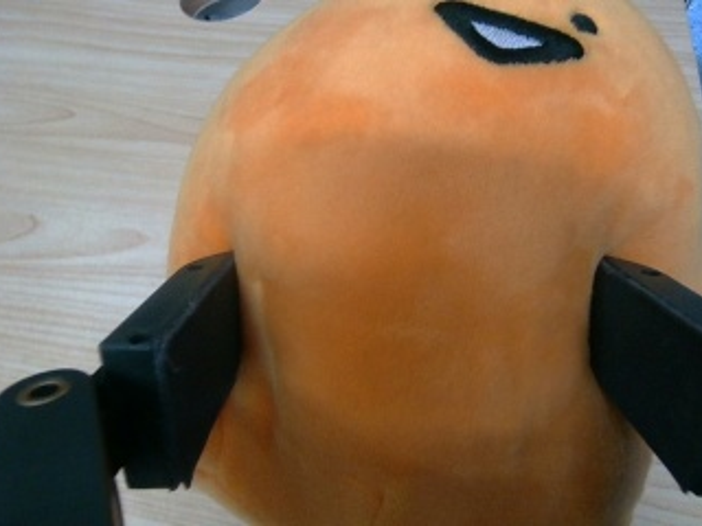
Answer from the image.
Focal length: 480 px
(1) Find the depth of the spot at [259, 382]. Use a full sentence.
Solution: In camera coordinates, the spot at [259, 382] has a depth of 9.3 centimetres.
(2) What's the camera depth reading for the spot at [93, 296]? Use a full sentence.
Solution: The estimated depth of the spot at [93, 296] from the camera is 18.5 centimetres.
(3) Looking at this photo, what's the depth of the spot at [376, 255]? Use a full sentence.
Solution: The distance between the lens and the spot at [376, 255] is 8.3 centimetres.
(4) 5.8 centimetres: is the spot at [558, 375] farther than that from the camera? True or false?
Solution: true
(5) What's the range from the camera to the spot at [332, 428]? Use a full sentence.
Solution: The distance between the camera and the spot at [332, 428] comes out to 8.7 centimetres.
